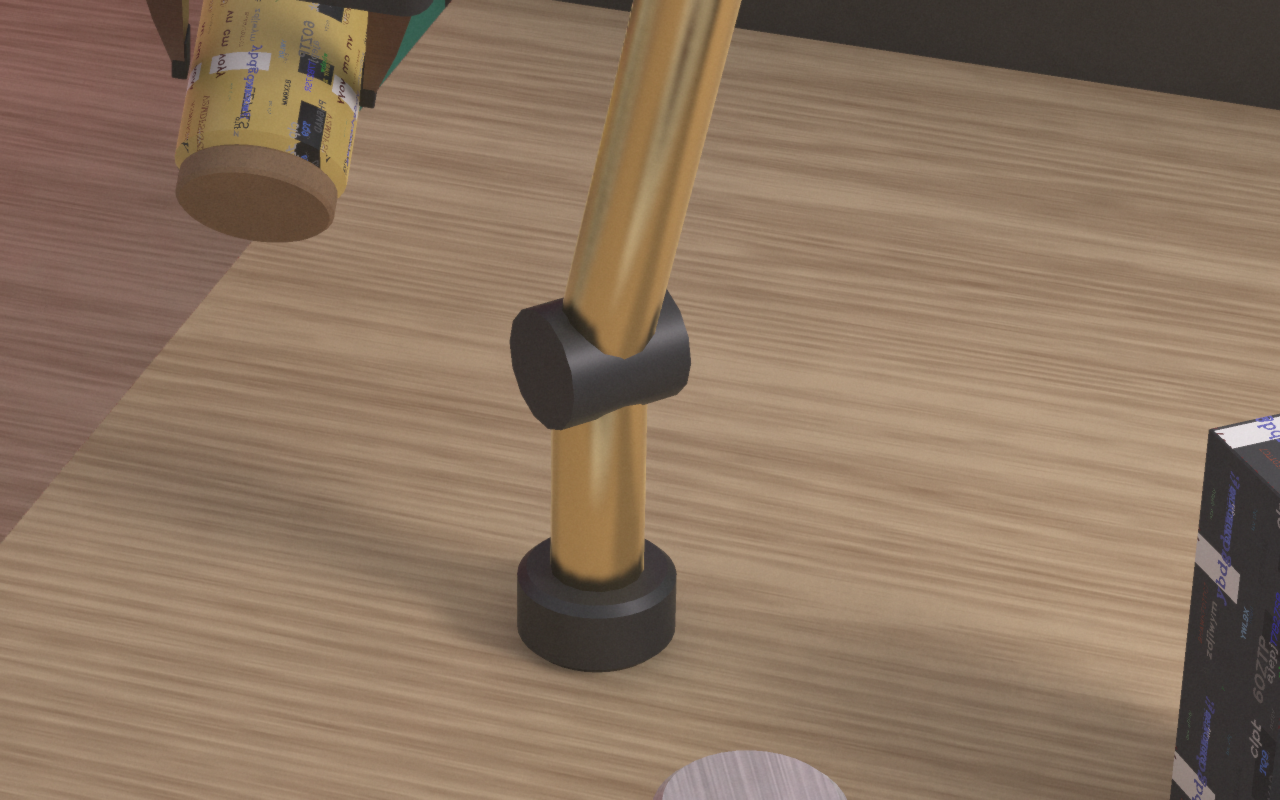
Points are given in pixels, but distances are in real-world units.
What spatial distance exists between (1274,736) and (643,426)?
0.31 m

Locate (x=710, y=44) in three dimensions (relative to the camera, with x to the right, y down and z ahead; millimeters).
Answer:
(27, -138, 1555)

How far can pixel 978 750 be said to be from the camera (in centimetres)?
170.6

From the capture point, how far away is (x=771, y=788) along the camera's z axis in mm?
1494

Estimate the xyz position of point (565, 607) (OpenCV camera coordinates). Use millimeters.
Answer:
(-32, 90, 1734)

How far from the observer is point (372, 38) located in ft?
6.05

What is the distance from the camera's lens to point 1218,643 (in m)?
1.60

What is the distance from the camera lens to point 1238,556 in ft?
5.15

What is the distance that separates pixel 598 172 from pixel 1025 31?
0.68 metres

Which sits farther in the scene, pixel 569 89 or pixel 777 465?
pixel 569 89

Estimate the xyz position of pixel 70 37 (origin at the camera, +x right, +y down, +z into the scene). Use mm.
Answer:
(-553, -352, 3902)

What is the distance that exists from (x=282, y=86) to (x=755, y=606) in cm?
33.7

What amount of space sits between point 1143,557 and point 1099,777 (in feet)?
0.57

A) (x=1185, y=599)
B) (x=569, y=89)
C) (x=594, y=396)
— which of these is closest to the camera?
(x=594, y=396)

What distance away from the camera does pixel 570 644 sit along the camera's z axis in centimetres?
174.0

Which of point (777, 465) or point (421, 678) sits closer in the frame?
point (421, 678)

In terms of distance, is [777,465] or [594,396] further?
[777,465]

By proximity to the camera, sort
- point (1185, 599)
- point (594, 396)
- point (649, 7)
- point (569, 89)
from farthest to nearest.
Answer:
point (569, 89) → point (1185, 599) → point (594, 396) → point (649, 7)

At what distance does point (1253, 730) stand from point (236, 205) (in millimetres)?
583

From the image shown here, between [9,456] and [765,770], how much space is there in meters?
1.83

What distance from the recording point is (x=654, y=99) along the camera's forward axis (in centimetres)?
157.3

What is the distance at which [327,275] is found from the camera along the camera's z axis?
204.8cm

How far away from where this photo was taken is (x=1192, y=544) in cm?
184.6
